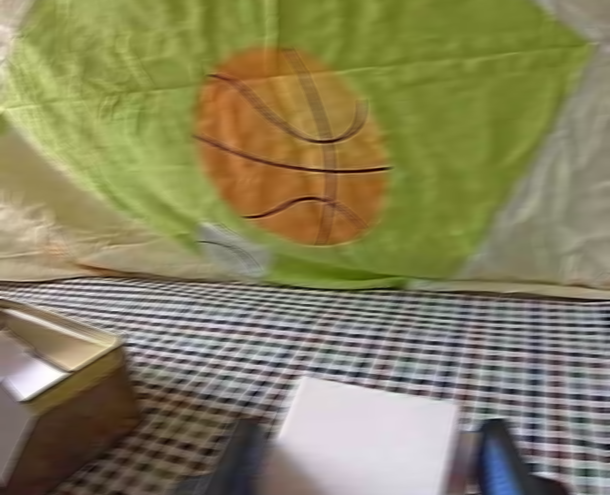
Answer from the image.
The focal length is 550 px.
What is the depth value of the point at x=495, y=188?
Looks like 0.382 metres.
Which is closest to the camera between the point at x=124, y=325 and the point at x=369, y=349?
The point at x=369, y=349, I think.
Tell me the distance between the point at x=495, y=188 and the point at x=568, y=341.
~0.124 metres
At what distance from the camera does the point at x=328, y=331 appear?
I'd estimate 0.392 metres.
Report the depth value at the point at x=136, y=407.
Roughly 0.293 metres from the viewpoint.
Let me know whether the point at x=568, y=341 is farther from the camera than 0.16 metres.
Yep.
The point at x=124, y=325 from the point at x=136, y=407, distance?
Close to 0.150 metres.
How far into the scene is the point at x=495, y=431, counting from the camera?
Somewhere near 0.102 metres.
